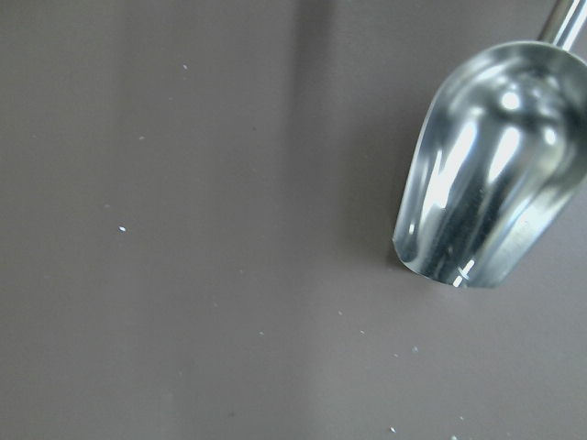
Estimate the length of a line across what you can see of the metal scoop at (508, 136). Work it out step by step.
Physical size ≈ 14.6 cm
Edges: (465, 286), (535, 42)
Apparent size = √((535 − 465)² + (286 − 42)²) = 254 px
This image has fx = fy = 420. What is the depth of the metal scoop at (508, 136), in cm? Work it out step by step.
Depth = focal length × physical size / apparent size = 420 × 14.6 / 254 = 24.1 cm
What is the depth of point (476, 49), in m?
0.281
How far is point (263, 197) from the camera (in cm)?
28.6
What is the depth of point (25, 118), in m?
0.296
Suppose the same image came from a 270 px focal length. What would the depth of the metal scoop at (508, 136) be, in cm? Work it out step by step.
Depth = focal length × physical size / apparent size = 270 × 14.6 / 254 = 15.5 cm
